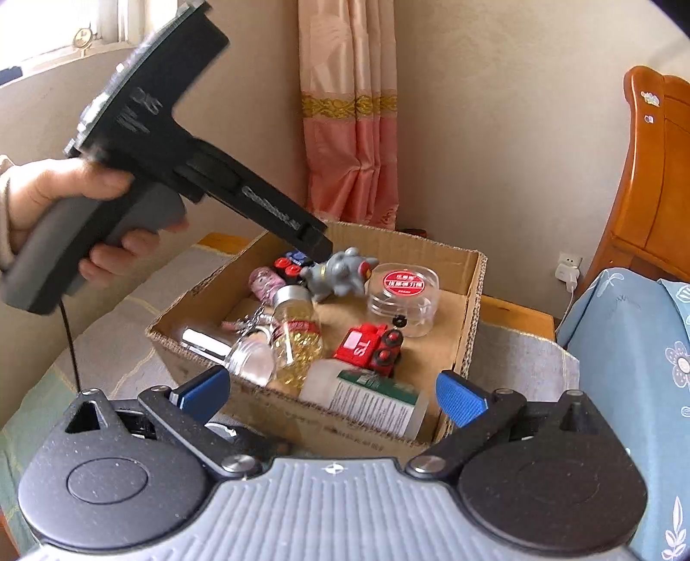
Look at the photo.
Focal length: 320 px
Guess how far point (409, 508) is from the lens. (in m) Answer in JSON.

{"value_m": 0.045}

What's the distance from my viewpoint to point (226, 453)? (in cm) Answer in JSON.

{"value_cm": 5.9}

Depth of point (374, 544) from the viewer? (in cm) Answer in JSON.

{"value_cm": 3.7}

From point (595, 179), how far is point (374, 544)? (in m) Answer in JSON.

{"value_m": 1.123}

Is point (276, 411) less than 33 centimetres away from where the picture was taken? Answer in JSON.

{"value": true}

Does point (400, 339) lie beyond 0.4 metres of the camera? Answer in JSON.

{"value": false}

